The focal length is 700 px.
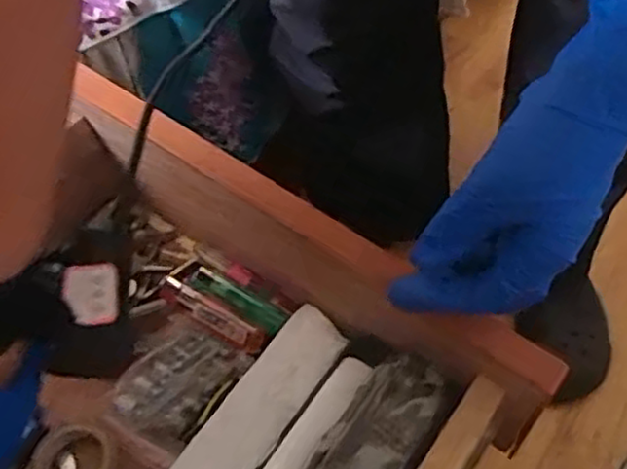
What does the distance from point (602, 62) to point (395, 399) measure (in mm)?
229

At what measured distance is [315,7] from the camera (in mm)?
530

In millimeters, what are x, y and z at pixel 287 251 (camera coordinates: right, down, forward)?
(-16, 10, 464)

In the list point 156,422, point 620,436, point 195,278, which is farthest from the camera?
point 620,436

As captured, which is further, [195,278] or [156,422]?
[195,278]

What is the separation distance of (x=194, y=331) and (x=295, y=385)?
100 mm

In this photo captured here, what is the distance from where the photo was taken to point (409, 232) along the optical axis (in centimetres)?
79.7

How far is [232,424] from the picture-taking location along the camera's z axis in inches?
17.58

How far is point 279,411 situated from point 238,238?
11.8 cm

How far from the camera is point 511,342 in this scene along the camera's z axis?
35.4 cm

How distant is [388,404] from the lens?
1.337ft

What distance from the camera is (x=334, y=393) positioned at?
1.434 ft

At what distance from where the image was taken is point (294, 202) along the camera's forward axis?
429mm

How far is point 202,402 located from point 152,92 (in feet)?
0.94

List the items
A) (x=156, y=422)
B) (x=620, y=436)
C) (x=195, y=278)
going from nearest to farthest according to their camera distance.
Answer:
1. (x=156, y=422)
2. (x=195, y=278)
3. (x=620, y=436)

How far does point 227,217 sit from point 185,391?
12.0 cm

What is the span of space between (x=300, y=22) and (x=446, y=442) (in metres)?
0.35

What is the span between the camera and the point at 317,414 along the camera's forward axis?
43.3 centimetres

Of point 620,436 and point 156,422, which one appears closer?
point 156,422

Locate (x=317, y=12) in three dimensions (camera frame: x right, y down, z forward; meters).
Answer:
(0.004, -0.173, 0.532)

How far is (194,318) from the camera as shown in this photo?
20.43 inches

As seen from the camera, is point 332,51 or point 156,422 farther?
point 332,51

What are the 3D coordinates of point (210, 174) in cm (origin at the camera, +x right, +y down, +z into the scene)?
(-6.2, -3.8, 43.7)
